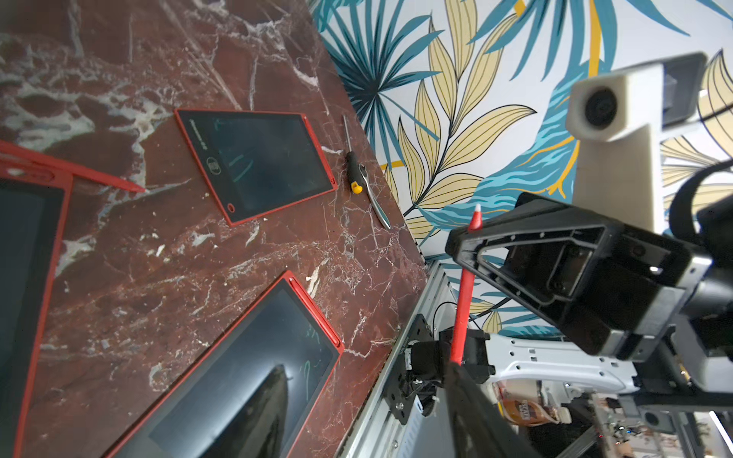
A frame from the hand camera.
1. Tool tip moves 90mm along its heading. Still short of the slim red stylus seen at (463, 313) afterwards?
no
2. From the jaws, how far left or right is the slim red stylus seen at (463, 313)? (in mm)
Approximately 65mm right.
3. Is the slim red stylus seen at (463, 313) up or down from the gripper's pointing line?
Move the gripper down.
